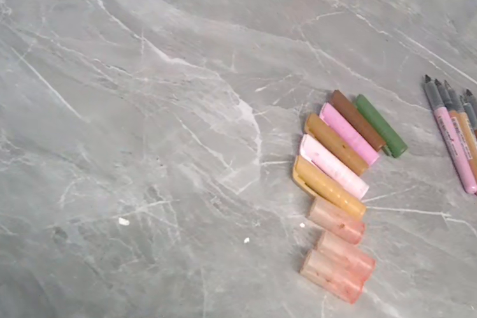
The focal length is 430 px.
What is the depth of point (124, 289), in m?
0.22
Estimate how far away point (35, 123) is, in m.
0.25
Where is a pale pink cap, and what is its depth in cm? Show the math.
Position in the image: (331, 116)
Opposite edges: (322, 107), (375, 161)
Apparent size = √((375 − 322)² + (161 − 107)²) = 76 px
True size ≈ 5.6 cm
Depth = focal length × true size ÷ apparent size = 430 × 5.6 ÷ 76 = 31.7 cm
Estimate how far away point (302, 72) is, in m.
0.37
